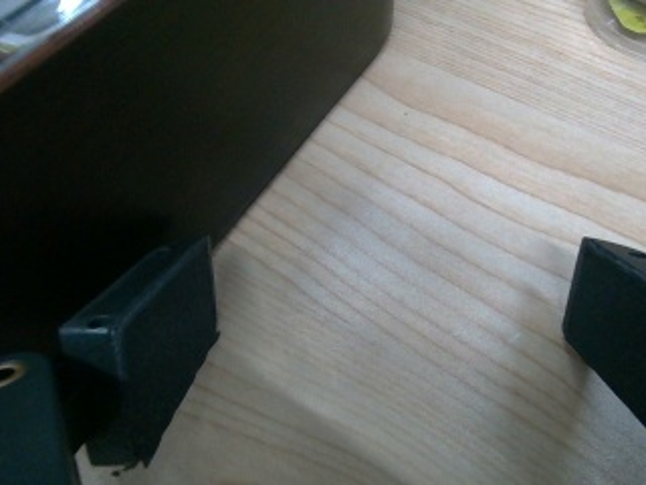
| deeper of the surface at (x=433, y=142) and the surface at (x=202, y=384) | the surface at (x=433, y=142) |
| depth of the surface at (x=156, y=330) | 2.5 inches |
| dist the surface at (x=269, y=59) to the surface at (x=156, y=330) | 2.4 inches |
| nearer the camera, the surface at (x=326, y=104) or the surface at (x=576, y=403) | the surface at (x=576, y=403) |
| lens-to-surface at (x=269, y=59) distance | 3.7 inches |
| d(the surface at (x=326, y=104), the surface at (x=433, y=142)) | 1.3 inches |
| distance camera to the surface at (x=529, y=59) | 5.4 inches |
